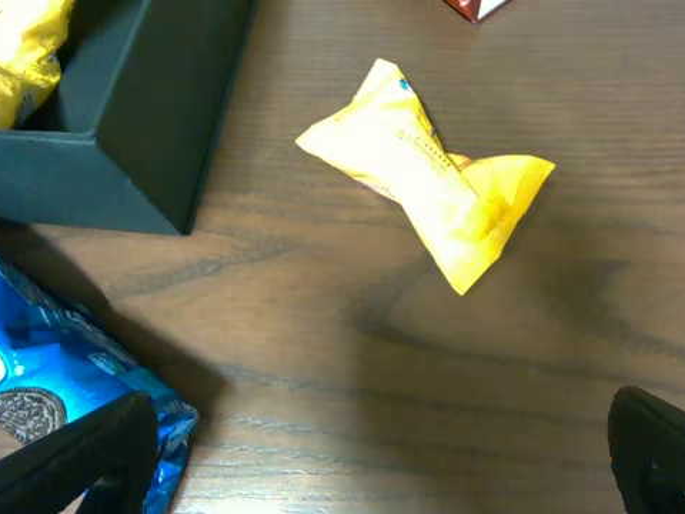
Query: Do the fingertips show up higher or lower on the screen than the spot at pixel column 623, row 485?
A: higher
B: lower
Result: A
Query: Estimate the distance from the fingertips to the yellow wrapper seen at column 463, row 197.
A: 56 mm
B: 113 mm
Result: B
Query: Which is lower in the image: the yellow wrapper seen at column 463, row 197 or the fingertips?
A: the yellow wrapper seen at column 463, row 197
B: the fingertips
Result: B
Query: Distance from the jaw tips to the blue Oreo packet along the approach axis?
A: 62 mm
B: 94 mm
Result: A
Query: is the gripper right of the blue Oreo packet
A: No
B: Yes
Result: B
